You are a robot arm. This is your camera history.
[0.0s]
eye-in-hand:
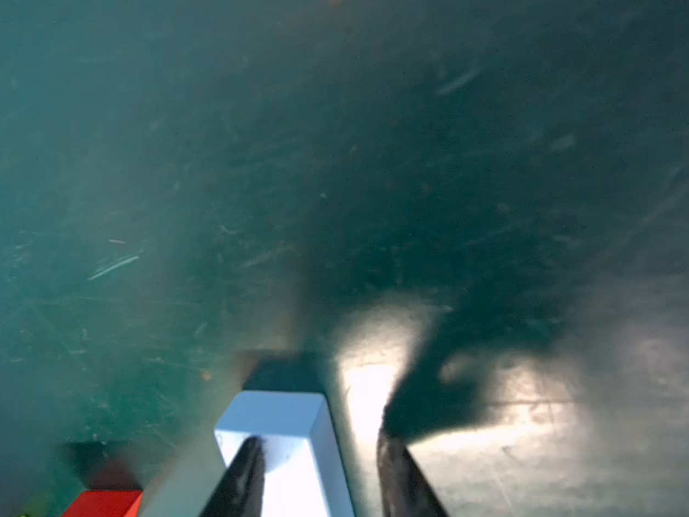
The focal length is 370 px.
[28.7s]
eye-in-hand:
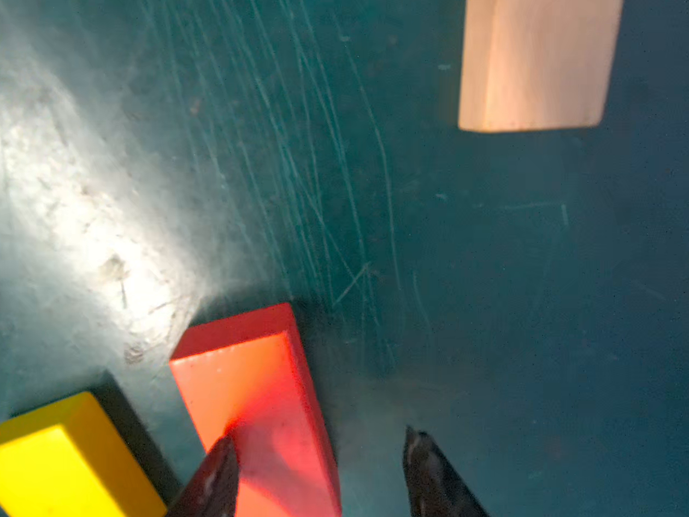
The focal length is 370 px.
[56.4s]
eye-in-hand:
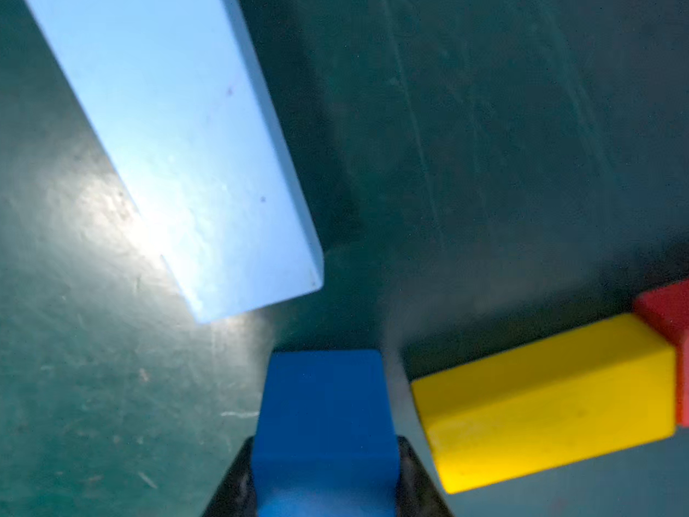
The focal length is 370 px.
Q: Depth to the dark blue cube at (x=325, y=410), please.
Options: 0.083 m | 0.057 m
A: 0.083 m
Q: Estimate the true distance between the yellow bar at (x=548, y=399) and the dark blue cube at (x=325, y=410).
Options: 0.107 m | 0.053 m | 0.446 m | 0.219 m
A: 0.053 m
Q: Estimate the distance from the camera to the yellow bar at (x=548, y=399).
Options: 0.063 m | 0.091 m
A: 0.091 m
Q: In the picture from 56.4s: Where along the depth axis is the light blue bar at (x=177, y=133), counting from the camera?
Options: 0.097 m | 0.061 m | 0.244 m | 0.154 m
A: 0.061 m
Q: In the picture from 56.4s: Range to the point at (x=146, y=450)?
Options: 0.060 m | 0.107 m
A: 0.107 m
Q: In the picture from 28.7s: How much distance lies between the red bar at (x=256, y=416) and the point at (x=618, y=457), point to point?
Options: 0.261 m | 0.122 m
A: 0.122 m
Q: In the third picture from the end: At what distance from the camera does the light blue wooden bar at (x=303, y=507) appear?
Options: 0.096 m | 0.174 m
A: 0.096 m
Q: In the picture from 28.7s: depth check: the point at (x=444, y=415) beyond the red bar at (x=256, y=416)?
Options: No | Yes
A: Yes
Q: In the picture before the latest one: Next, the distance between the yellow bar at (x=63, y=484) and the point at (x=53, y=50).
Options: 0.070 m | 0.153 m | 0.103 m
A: 0.103 m
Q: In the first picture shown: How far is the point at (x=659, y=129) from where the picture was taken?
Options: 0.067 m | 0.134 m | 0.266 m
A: 0.067 m
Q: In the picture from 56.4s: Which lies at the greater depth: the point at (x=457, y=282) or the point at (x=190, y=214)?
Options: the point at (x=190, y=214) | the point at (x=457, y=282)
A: the point at (x=457, y=282)
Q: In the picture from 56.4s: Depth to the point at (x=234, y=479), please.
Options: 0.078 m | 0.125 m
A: 0.078 m
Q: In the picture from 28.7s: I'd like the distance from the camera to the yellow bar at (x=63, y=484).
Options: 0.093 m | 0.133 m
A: 0.093 m
